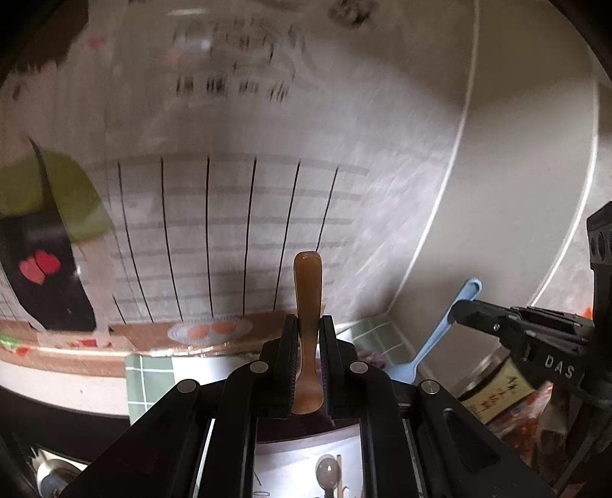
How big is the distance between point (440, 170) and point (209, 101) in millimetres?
291

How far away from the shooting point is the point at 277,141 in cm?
18.3

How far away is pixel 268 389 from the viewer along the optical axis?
0.07m

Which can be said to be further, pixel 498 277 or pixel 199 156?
pixel 498 277

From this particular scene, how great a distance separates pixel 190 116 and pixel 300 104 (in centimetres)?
9.2

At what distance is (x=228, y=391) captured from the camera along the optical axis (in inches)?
2.41

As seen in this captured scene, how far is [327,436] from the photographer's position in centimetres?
25.8

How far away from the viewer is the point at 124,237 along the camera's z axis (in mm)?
172

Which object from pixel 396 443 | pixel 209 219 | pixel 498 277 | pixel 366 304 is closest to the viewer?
pixel 396 443

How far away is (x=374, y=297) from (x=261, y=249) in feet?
0.74

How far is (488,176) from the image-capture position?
22.0 cm

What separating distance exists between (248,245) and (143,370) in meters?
0.23

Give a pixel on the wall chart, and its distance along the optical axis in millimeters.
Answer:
(230, 230), 215 millimeters

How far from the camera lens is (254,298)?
0.913 feet

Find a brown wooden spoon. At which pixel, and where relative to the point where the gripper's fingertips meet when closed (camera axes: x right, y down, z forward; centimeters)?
(307, 291), offset (0.0, -2.1, -3.0)

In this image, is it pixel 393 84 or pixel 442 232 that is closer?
pixel 393 84

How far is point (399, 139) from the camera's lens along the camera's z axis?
0.22 meters

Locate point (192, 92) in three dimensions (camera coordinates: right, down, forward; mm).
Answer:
(-88, -127, 131)

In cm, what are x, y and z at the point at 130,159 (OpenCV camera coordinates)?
(-14.4, -8.1, 13.8)
